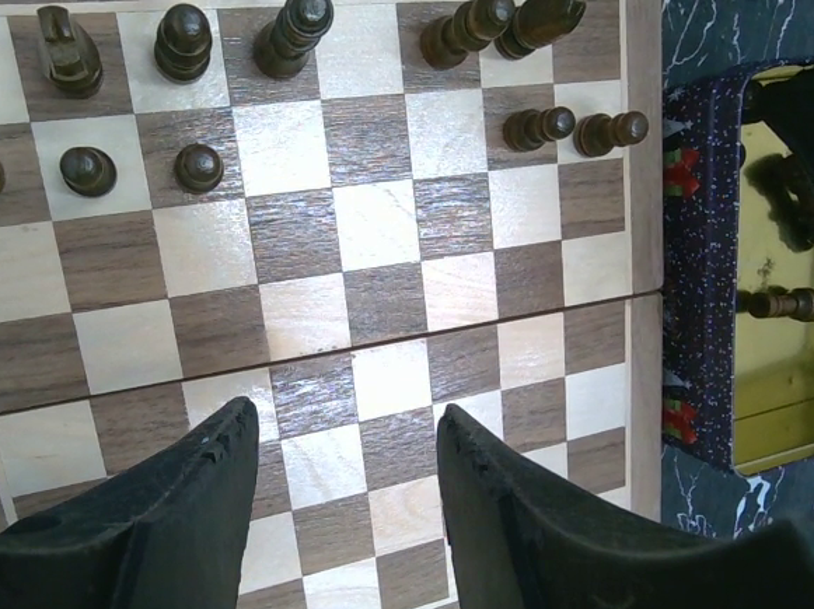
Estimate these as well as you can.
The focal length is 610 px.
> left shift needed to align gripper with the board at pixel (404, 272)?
No.
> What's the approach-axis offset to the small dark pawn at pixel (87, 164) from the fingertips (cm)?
6.2 cm.
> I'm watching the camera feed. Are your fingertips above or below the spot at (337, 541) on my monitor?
Above.
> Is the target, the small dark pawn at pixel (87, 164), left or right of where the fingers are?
Left.
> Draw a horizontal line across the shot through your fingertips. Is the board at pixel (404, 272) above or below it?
Above.
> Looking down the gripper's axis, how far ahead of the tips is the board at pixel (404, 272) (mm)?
83 mm.
